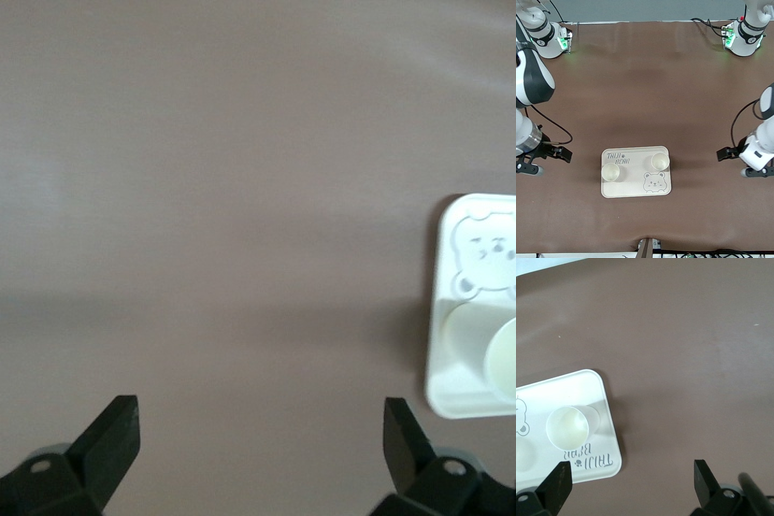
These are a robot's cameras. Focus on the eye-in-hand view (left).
The camera sees pixel <313, 366> at a depth of 15 inches.
Of the cream tray near <456, 398> and pixel <96, 127>, the camera is closer to pixel <96, 127>.
Taking depth into account, pixel <440, 146> and the cream tray near <456, 398> are 10 inches apart.
A straight line from pixel <96, 127> to pixel <302, 344> would be 10 inches long.
Pixel <440, 146> has a depth from the camera of 15 inches.
Measured from the camera, pixel <302, 344> is 15 inches away.
From pixel <416, 390> to pixel <313, 366> it is 4 inches.
Pixel <212, 218> sits 14 inches from the camera.
